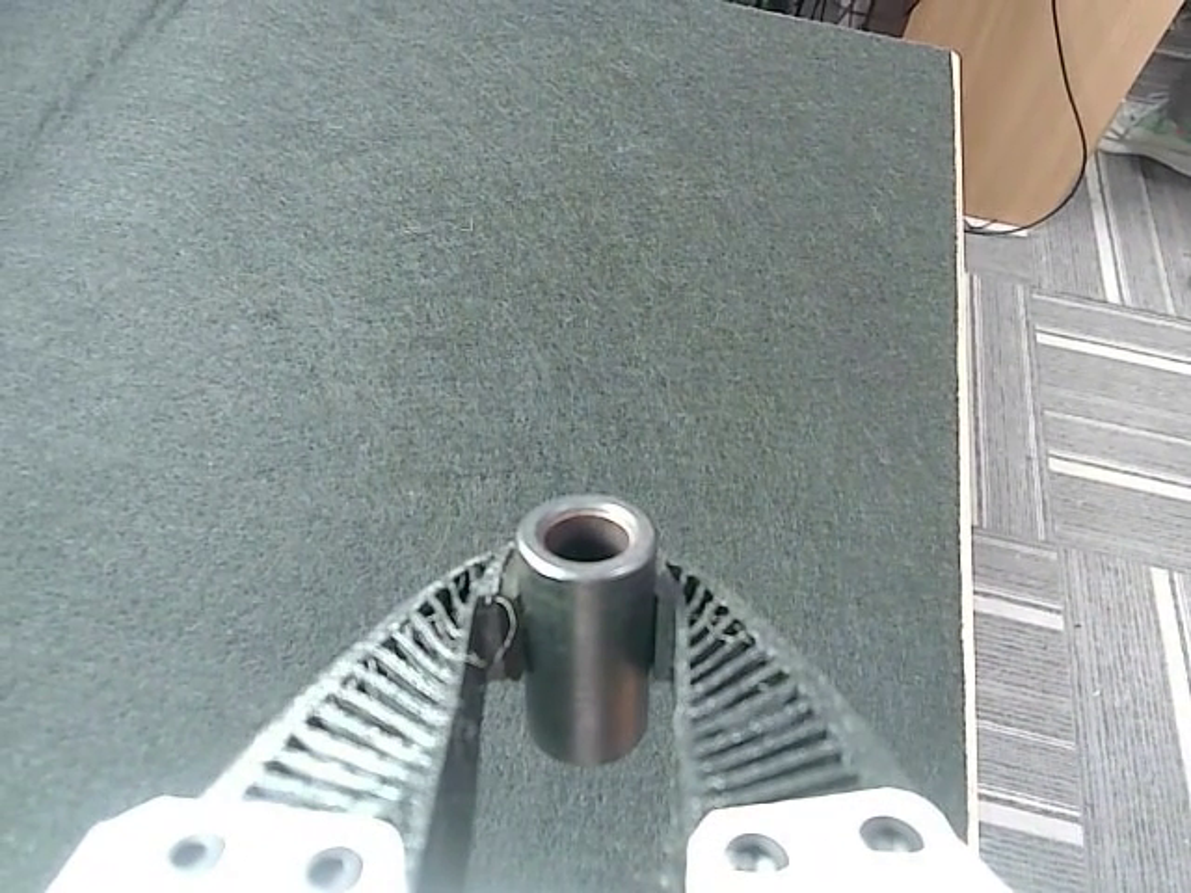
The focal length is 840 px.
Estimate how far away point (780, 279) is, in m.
0.262
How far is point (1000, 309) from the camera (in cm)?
128.9
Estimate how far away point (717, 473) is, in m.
0.222
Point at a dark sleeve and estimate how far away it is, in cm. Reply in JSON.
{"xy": [587, 644], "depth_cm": 11.6}
